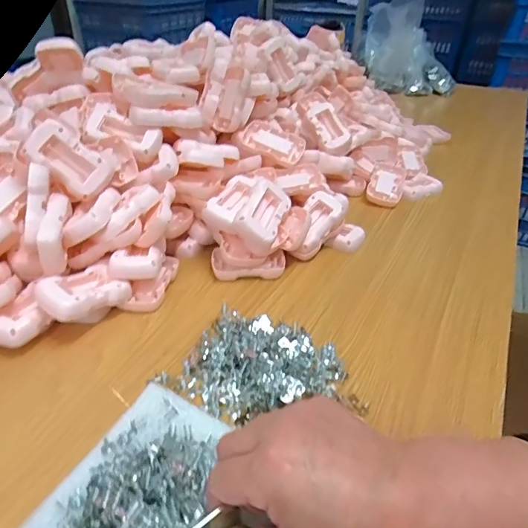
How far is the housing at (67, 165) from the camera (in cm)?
46.4
